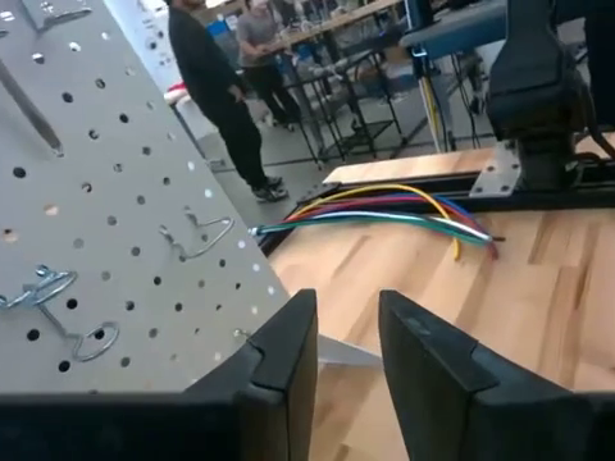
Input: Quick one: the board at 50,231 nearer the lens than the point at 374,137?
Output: yes
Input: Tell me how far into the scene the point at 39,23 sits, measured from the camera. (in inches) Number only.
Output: 9.5
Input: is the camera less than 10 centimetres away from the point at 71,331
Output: no
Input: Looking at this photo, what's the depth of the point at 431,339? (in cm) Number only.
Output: 7.6
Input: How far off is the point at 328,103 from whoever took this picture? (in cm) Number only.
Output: 360.0
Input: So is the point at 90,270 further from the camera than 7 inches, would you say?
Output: yes
